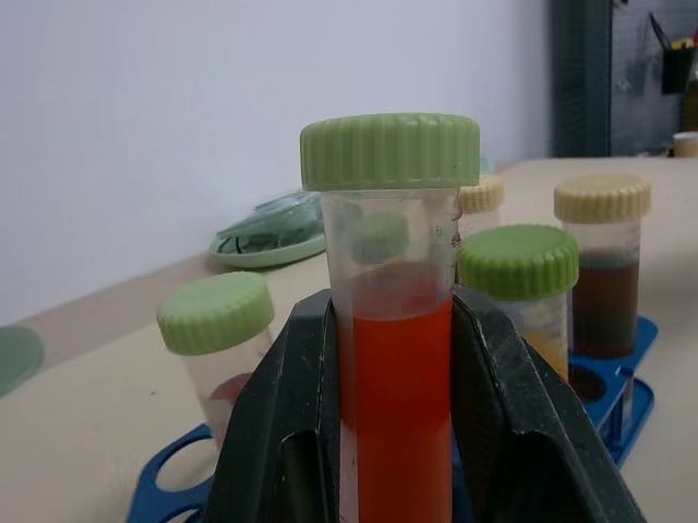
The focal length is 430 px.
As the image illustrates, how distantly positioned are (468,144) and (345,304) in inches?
1.42

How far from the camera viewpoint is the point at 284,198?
0.621 metres

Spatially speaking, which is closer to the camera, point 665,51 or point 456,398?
point 456,398

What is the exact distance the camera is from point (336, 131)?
0.069m

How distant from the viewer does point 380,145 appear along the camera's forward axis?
0.067 meters

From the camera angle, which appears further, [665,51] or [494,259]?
[665,51]

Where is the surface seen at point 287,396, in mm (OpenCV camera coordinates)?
(-9, 20, 64)

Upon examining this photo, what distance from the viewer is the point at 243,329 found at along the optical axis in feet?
0.419

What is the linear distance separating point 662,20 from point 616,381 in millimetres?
1423

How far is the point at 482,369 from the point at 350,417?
0.032 metres

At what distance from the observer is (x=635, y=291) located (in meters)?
0.172

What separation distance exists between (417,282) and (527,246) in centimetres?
6.1

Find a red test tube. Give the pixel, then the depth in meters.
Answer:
[395, 414], 0.082 meters

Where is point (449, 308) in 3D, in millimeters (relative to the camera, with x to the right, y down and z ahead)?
(20, 9, 83)

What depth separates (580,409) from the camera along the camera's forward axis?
6.2 centimetres

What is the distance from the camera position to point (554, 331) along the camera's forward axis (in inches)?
4.92

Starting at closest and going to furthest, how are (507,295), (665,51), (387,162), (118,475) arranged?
1. (387,162)
2. (507,295)
3. (118,475)
4. (665,51)

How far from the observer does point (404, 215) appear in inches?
2.93
